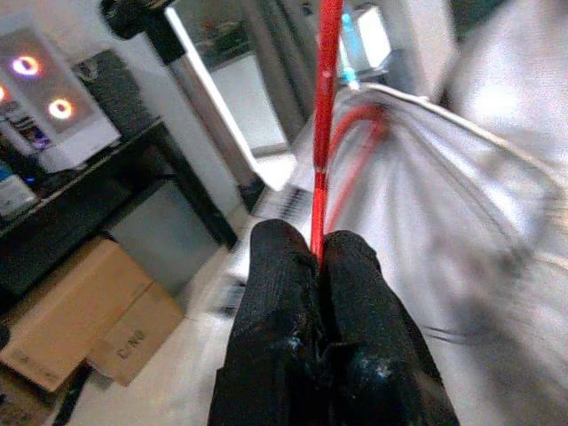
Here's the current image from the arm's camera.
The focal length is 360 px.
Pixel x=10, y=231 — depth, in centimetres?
99.1

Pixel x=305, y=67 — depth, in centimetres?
103.1

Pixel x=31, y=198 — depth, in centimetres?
112.0

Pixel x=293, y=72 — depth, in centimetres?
105.4

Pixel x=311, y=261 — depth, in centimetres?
7.8

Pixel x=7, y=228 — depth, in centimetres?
99.2

